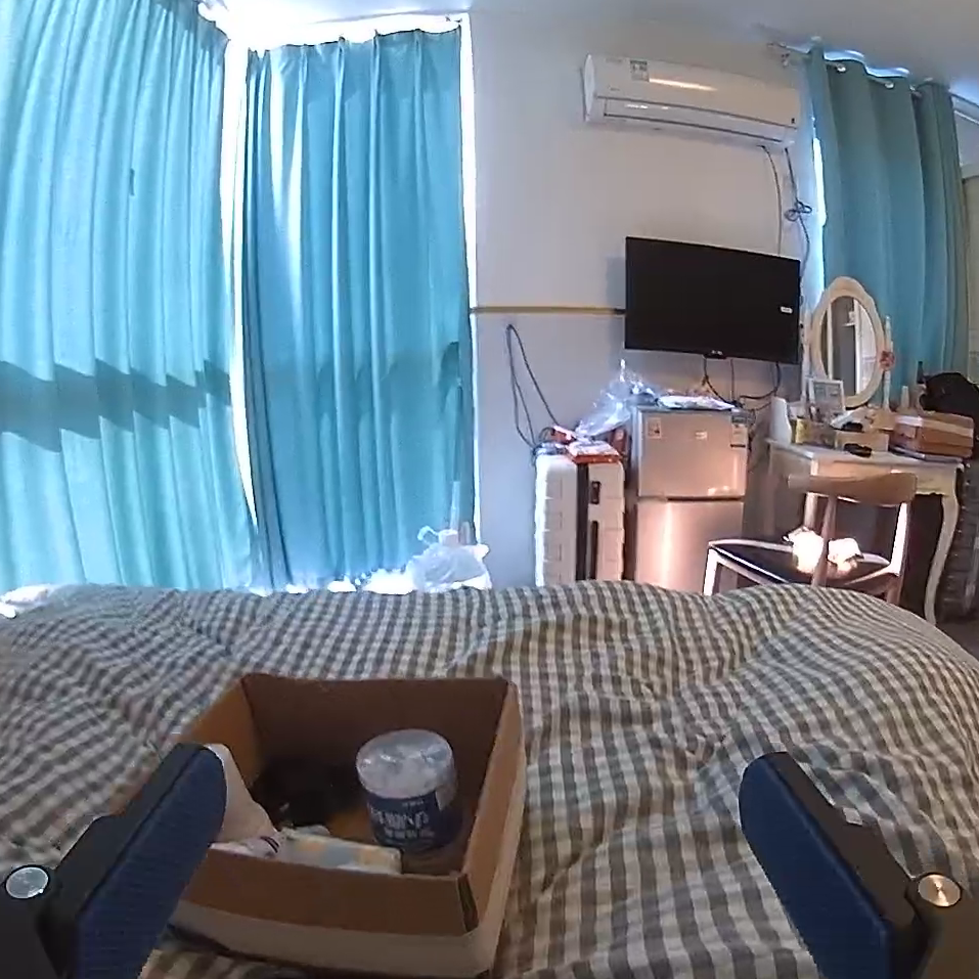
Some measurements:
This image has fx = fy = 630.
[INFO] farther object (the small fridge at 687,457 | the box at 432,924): The small fridge.
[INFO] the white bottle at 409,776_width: 2.2 inches.
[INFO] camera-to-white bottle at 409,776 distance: 14.5 inches.
